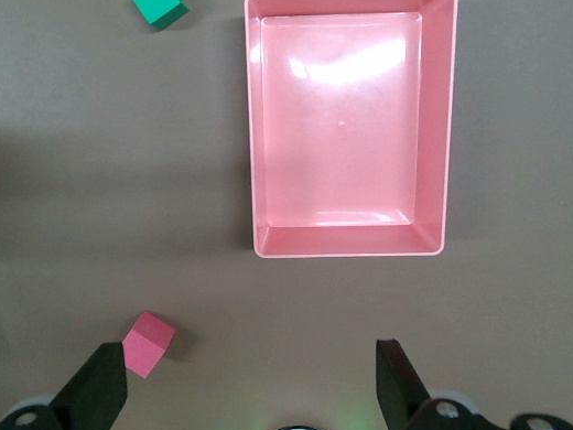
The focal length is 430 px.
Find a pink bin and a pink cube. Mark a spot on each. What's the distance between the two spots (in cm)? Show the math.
Pink bin: at (350, 65), depth ~ 58.6 cm
Pink cube: at (148, 339), depth ~ 63.2 cm
Difference in the image plane ~ 49.0 cm
Depth difference = 63.2 - 58.6 = 4.6 cm
Total distance = sqrt(difference in the image plane**2 + depth difference**2) = sqrt(49.0**2 + 4.6**2) = 49.2 cm
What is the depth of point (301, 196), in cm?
63.2
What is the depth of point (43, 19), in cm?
58.5
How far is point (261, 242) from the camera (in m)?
0.57
